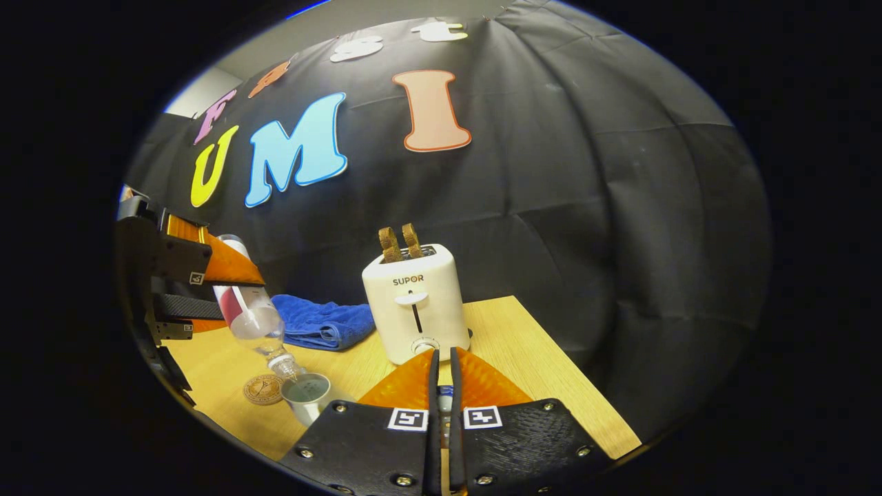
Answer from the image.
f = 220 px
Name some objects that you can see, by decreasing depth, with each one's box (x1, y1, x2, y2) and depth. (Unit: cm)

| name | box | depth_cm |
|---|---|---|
| colorful letter sign | [393, 70, 471, 152] | 43.6 |
| colorful letter sign | [245, 92, 347, 207] | 40.3 |
| blue towel | [271, 295, 374, 351] | 32.4 |
| white toaster | [362, 244, 470, 364] | 24.7 |

